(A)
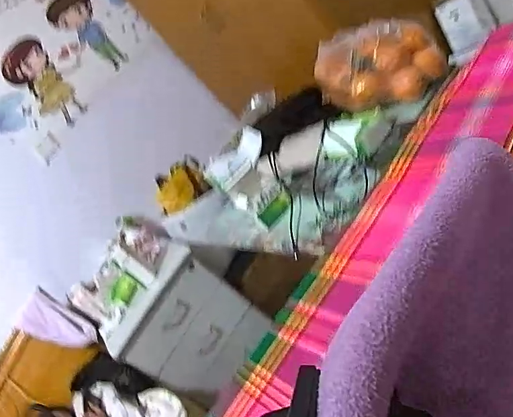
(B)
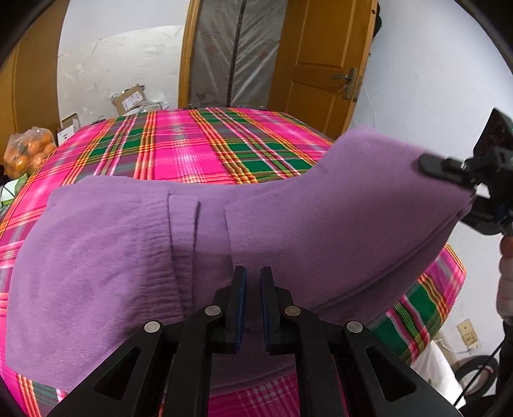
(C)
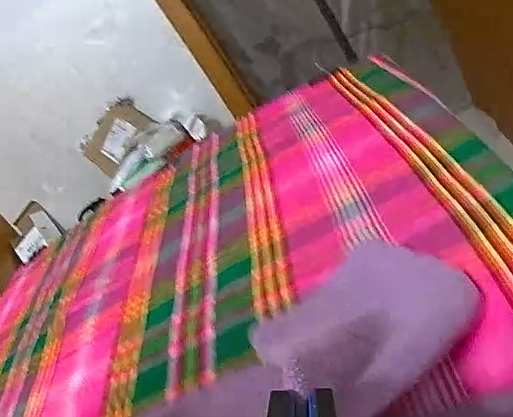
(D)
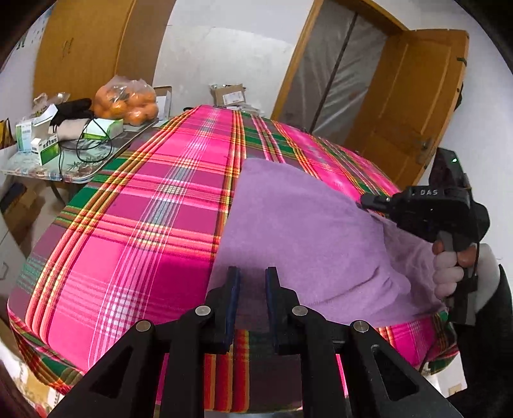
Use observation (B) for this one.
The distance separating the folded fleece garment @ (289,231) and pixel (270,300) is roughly 8 centimeters.
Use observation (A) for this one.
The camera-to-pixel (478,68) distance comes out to 50 centimeters.
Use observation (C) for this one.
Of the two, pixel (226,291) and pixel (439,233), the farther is pixel (226,291).
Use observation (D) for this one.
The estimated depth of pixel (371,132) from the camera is 132 centimeters.
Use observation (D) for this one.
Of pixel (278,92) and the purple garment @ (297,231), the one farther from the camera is pixel (278,92).
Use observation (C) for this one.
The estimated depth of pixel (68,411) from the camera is 35 centimeters.
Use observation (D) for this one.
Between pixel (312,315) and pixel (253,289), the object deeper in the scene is pixel (253,289).
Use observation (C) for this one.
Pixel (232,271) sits 37 centimeters from the camera.
